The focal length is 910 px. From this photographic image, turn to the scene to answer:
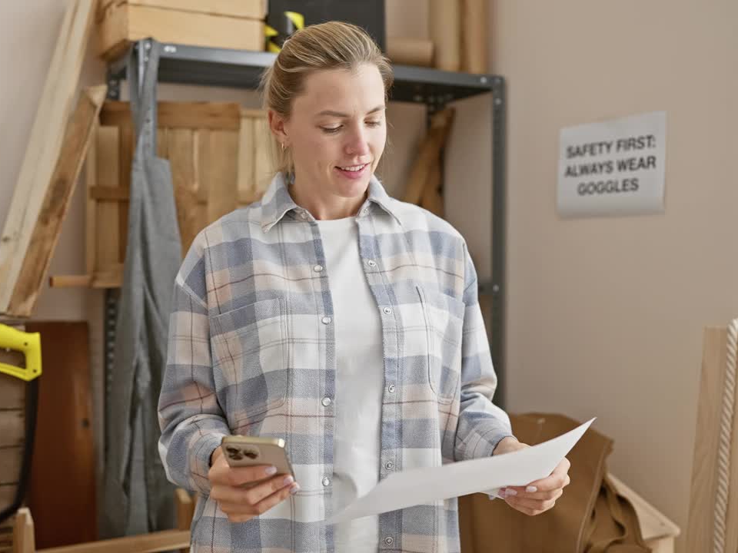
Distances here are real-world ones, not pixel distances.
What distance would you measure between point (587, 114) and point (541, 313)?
24.8 inches

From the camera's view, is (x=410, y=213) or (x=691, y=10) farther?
(x=691, y=10)

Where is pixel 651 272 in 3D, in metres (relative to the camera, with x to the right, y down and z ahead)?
(0.76, -0.01, 2.48)

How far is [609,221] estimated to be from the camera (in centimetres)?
261

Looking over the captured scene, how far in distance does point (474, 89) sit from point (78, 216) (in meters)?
1.35

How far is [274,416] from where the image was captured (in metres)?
1.29

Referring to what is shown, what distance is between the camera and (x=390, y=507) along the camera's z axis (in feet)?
3.59

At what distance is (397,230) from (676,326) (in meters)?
1.26

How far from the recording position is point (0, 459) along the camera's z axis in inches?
86.5

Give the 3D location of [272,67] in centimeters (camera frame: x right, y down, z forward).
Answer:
(-15, -32, 140)

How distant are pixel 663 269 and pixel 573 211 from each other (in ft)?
1.20

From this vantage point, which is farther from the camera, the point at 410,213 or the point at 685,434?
the point at 685,434

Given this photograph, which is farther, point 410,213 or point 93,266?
point 93,266

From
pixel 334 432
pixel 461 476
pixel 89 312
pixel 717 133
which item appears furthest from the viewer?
pixel 89 312

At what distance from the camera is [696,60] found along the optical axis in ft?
7.71

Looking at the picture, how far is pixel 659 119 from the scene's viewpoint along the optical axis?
244 cm

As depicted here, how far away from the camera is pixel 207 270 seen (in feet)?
4.39

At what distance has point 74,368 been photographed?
2635mm

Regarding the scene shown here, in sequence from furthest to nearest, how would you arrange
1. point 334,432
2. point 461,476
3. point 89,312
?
1. point 89,312
2. point 334,432
3. point 461,476

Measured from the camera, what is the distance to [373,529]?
133cm

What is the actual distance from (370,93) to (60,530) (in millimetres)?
1829

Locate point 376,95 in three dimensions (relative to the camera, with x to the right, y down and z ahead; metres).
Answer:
(0.01, -0.26, 1.33)

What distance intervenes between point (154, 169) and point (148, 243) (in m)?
0.20
